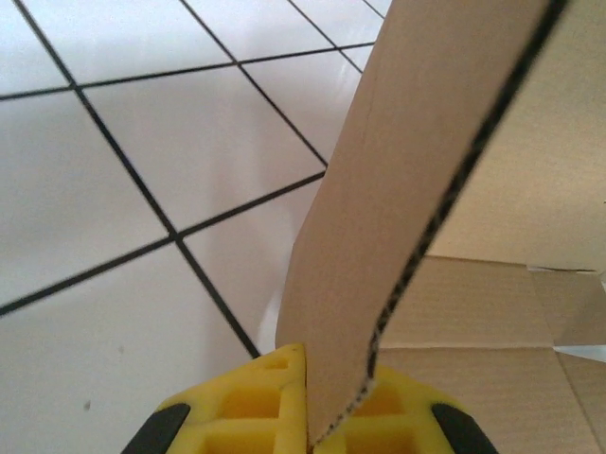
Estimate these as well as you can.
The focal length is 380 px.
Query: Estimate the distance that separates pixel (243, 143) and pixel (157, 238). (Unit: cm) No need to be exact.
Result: 8 cm
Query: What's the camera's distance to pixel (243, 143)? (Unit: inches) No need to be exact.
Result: 8 in
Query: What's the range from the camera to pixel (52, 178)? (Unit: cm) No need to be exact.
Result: 16 cm
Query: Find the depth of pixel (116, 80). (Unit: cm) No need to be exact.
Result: 20 cm
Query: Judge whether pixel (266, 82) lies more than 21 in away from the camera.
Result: no
